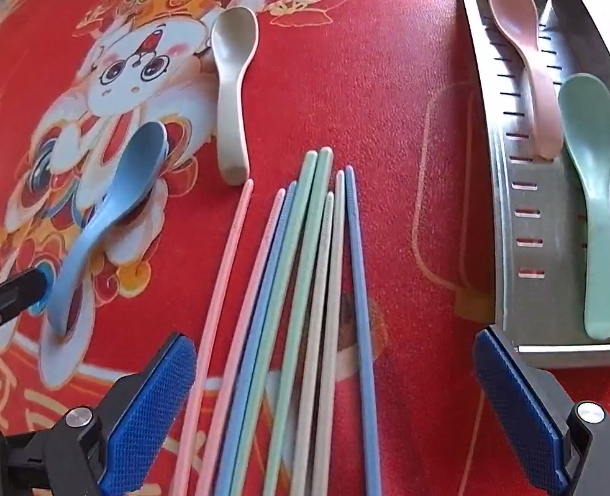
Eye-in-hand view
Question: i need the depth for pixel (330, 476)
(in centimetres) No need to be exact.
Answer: That's 15 cm.

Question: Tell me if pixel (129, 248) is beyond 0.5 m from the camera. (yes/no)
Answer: No

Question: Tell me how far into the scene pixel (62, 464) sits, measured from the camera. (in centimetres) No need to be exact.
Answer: 6 cm.

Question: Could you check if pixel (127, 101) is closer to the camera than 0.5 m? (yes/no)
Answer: Yes

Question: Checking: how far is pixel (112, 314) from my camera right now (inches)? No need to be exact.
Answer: It's about 8 in away.

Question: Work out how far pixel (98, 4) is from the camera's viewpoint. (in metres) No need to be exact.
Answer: It's 0.36 m away.

